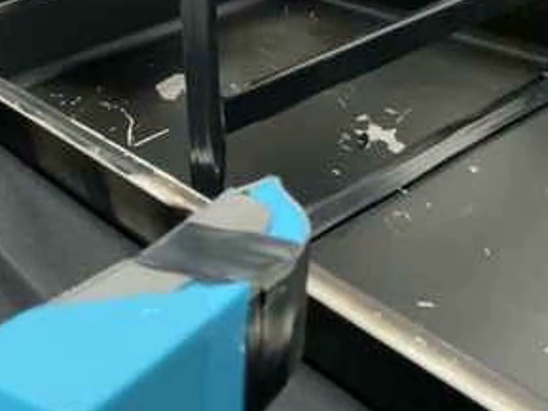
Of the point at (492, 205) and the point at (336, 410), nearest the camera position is the point at (336, 410).
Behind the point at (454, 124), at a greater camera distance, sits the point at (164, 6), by 93 mm.
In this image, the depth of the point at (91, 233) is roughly 296 mm.
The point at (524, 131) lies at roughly 359 mm from the camera.
